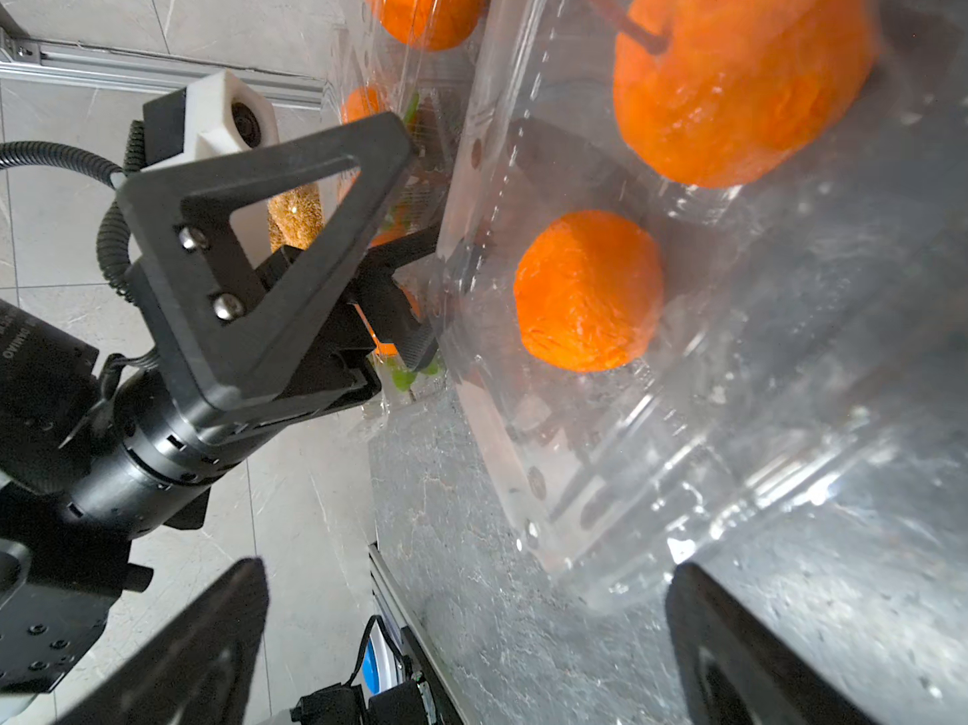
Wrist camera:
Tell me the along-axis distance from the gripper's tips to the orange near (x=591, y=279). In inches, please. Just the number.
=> 3.0
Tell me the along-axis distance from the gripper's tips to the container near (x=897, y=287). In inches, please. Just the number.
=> 1.5
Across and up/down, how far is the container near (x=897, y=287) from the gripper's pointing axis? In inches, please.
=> 4.0 right; 1.9 up
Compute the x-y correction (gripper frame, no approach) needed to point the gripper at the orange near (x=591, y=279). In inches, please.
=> 1.5 right; 1.4 up
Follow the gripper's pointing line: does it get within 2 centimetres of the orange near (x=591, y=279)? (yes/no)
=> no
